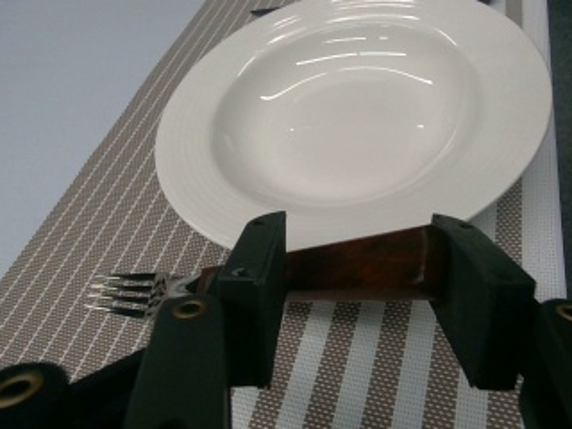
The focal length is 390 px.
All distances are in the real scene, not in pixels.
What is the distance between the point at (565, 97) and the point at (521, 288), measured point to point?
roughly 134.1 cm
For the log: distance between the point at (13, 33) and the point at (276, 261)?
roughly 53.6 cm
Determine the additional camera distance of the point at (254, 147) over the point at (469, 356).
roughly 16.5 cm
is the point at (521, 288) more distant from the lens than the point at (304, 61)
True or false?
false
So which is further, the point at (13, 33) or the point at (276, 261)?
the point at (13, 33)
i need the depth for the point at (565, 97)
roughly 108.6 cm
